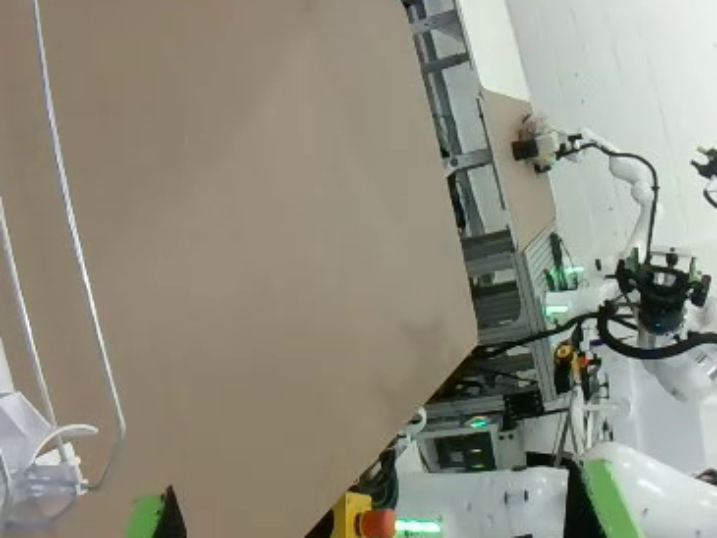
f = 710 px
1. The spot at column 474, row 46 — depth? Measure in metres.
about 2.60 metres
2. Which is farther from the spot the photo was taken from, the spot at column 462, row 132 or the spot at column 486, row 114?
the spot at column 462, row 132
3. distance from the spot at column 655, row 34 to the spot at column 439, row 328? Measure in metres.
about 4.04 metres
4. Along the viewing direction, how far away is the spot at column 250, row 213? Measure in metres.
about 0.59 metres
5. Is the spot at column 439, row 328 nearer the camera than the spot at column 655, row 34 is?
yes
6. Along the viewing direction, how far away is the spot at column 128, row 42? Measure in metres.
about 0.48 metres
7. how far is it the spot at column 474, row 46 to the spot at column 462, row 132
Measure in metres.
about 1.55 metres
